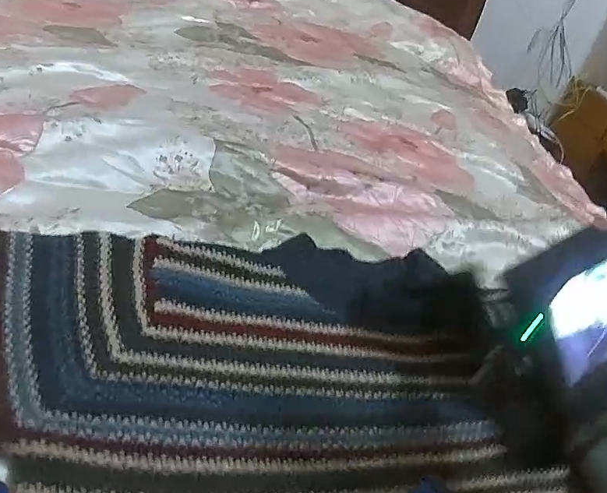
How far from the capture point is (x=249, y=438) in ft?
0.829

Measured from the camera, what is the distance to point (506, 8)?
1.749 metres

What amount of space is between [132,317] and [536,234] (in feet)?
1.959

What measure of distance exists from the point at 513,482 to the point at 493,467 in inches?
0.87

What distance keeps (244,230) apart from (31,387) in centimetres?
24.4

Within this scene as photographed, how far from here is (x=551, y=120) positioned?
2097 mm

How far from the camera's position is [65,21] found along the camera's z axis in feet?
2.113

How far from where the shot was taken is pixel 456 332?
16.41 inches

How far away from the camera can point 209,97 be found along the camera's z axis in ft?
1.994

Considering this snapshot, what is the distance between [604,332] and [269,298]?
235 mm

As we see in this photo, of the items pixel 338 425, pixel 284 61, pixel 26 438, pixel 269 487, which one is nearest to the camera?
pixel 26 438

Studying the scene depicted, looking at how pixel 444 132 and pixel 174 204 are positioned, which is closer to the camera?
pixel 174 204

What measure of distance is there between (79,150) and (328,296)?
26.0 cm

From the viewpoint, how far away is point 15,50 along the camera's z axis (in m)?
0.513

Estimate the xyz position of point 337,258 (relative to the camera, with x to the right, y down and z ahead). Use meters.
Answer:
(0.032, 0.010, 0.439)

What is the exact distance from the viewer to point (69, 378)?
229mm

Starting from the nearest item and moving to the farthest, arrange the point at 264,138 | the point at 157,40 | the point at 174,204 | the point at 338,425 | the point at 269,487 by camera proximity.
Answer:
the point at 269,487 < the point at 338,425 < the point at 174,204 < the point at 264,138 < the point at 157,40

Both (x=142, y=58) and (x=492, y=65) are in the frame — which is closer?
(x=142, y=58)

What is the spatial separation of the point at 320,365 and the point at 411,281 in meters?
0.169

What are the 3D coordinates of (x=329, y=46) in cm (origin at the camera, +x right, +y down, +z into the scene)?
(7.2, -44.4, 98.8)

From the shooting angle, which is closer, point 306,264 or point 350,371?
point 350,371

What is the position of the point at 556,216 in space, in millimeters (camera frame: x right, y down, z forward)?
(456, -75, 770)

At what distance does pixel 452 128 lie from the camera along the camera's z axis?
88.5cm
